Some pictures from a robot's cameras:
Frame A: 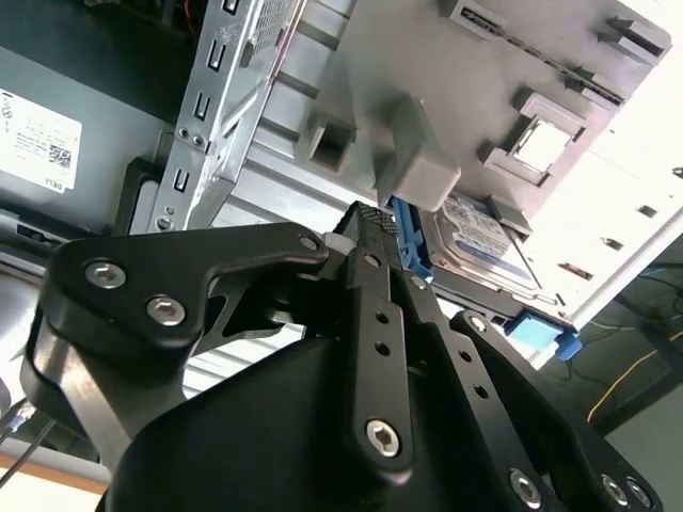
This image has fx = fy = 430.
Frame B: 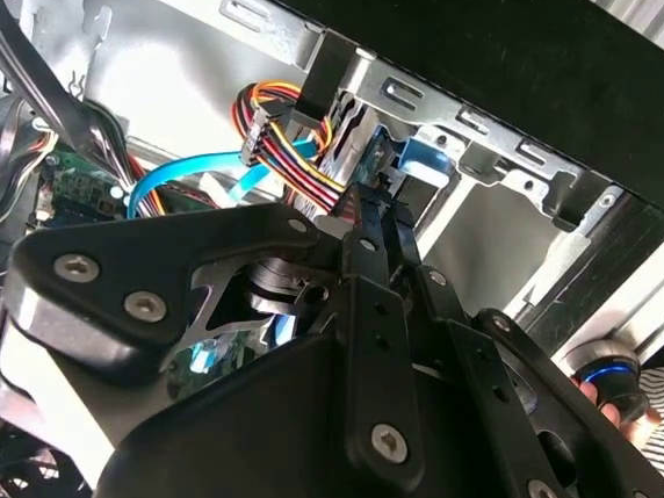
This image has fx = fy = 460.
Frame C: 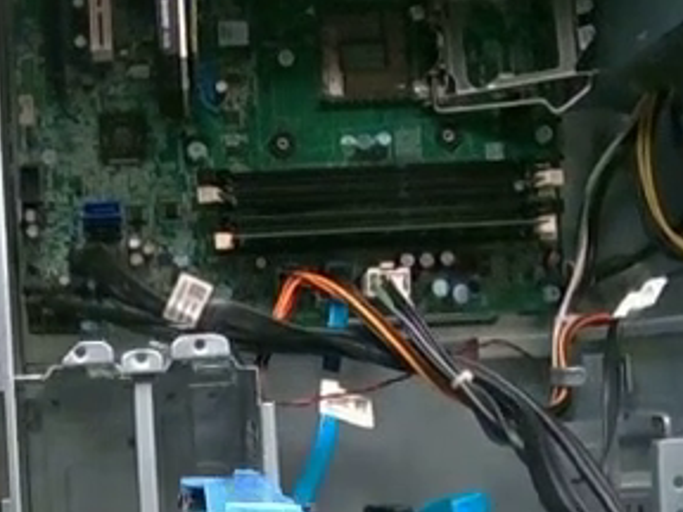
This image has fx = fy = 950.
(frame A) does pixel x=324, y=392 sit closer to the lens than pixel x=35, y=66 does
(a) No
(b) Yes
(b)
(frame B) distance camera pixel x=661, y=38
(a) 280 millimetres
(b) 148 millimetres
(a)
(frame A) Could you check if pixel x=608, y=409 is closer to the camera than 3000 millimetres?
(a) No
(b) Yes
(b)
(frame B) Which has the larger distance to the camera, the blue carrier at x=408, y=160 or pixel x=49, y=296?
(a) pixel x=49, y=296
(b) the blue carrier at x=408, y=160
(b)
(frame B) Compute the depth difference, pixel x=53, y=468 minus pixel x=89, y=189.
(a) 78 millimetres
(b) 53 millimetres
(b)
